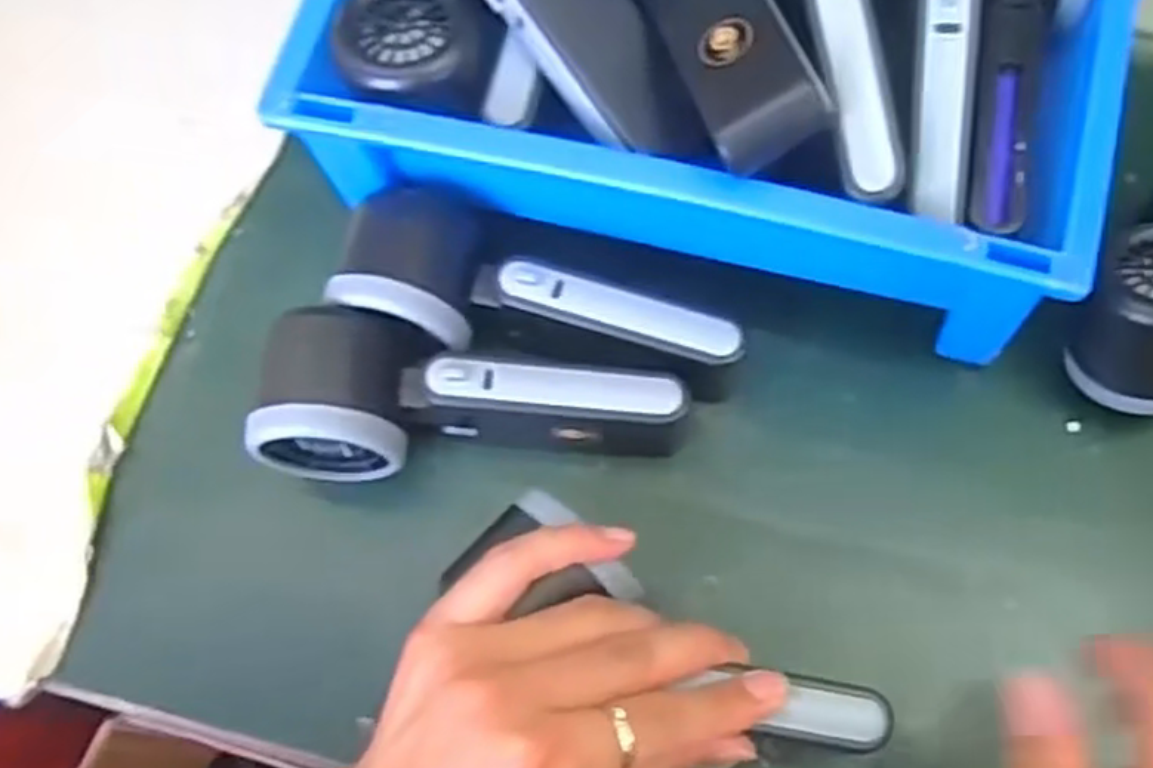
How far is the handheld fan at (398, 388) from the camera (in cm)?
41.0
